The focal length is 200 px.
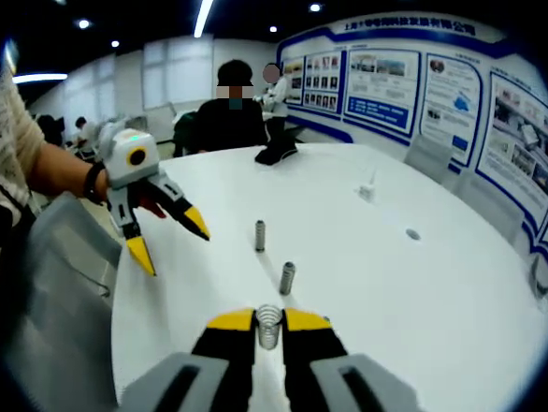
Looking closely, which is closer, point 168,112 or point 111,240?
point 111,240

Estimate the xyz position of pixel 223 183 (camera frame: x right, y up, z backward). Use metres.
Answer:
(-0.137, 0.064, -0.526)

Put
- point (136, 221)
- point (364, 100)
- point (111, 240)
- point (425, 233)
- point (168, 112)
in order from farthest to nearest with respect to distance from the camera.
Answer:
point (168, 112) → point (364, 100) → point (425, 233) → point (111, 240) → point (136, 221)

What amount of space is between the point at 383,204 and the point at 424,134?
5.996ft

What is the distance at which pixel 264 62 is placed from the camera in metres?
3.79

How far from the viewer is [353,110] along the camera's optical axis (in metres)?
2.39

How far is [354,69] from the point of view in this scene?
2075 millimetres

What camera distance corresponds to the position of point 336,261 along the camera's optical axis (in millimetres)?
304

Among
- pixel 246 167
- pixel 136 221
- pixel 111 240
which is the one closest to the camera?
pixel 136 221

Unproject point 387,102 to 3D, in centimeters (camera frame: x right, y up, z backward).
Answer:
(135.7, 125.4, -182.7)

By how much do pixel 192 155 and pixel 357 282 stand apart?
28.63 inches

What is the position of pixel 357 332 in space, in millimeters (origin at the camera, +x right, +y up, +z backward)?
(109, -160, -196)

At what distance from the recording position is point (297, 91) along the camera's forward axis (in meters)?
3.48

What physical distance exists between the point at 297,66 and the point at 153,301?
4237 millimetres

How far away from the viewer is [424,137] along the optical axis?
1423mm

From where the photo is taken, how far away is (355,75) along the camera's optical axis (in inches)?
82.69

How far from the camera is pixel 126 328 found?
0.17 metres

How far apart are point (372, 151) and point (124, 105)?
188.11 inches

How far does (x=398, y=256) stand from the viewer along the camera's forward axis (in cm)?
31.5

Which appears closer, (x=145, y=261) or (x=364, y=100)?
(x=145, y=261)

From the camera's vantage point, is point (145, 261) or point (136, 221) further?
point (136, 221)

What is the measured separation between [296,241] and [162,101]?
4.62m

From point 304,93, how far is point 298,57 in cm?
82.4
